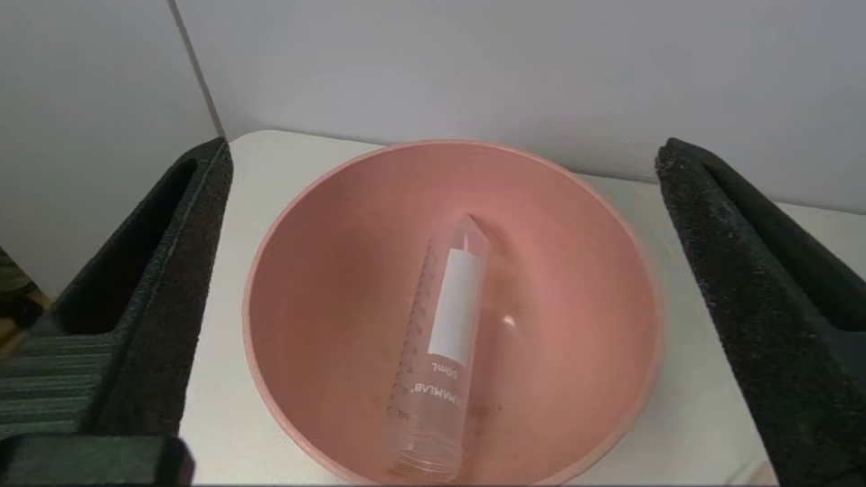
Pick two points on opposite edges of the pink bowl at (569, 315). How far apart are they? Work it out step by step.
Actual span ≈ 14.5 cm
Opposite edges: (244, 310), (660, 314)
Span in pixels = √((660 − 244)² + (314 − 310)²) = 416 px
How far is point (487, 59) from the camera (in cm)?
30.3
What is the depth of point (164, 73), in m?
0.366
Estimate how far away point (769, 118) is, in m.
0.288
